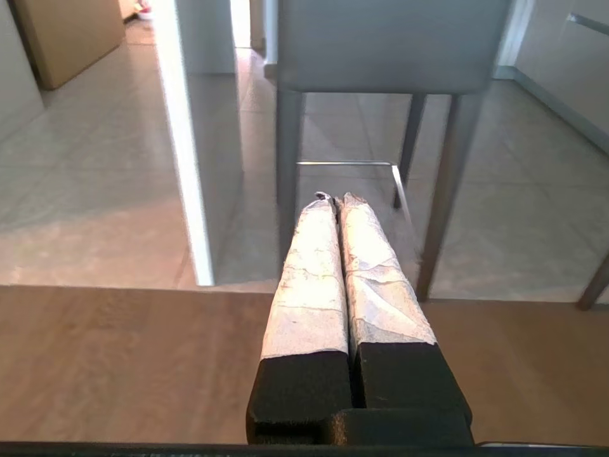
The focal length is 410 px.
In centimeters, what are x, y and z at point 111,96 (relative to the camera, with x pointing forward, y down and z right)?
(208.6, -67.4, -99.0)

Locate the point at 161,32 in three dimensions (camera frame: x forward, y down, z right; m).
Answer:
(0.680, -0.327, -0.238)

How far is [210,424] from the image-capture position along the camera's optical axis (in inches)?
30.09

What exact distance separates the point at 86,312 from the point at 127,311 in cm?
9.5

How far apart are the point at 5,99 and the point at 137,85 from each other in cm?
71.4

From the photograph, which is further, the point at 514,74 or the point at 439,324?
the point at 514,74

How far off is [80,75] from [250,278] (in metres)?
1.981

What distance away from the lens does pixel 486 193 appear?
1466 mm

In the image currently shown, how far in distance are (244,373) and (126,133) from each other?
1.302 m

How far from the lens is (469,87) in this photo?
2.347 feet

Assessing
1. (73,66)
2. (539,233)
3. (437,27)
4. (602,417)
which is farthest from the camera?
(73,66)

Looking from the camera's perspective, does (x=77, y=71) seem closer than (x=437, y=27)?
No

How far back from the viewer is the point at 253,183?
1458 mm

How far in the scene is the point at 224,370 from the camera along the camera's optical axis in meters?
0.858

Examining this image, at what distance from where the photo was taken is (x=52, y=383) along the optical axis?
2.673 feet

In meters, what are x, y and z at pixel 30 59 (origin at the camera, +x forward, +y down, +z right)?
(2.061, -0.859, -1.396)

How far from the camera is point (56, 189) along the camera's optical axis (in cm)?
137.9

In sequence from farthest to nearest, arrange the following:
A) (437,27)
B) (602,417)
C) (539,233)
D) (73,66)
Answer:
(73,66), (539,233), (602,417), (437,27)

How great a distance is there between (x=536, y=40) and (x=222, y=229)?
6.736 ft

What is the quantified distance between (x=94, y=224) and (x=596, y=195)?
1.708 m

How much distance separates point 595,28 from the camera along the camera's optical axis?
1.746m

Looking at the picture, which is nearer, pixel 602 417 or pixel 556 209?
pixel 602 417

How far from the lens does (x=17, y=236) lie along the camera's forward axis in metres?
1.171
